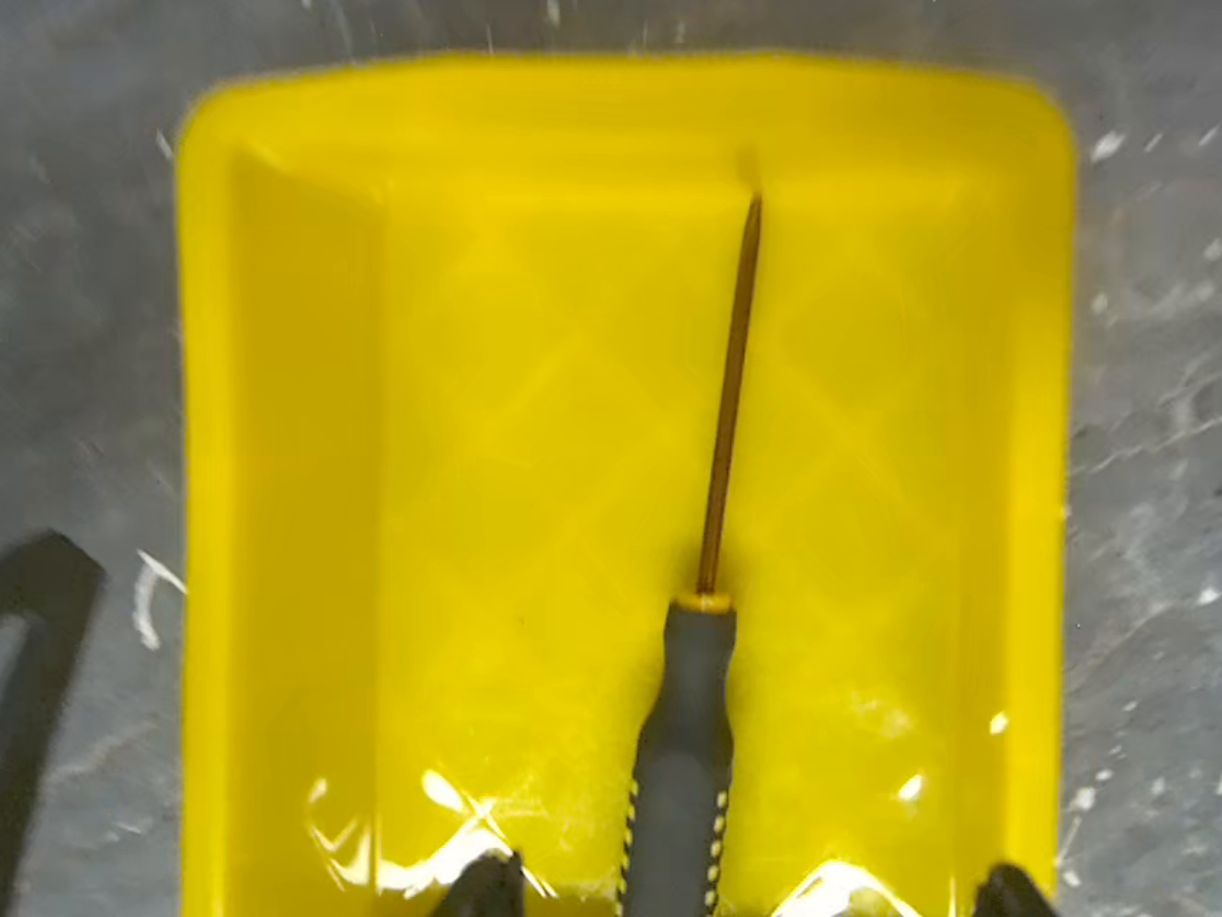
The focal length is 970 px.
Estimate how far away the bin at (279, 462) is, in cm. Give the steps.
Actual span ≈ 17.6 cm
Opposite edges: (186, 634), (1061, 636)
Apparent span = √((1061 − 186)² + (636 − 634)²) = 875 px
Depth = focal length × actual span / apparent span = 970 × 17.6 / 875 = 19.5 cm
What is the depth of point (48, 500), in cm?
27.3
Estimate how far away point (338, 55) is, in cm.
26.5
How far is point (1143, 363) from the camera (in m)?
0.253
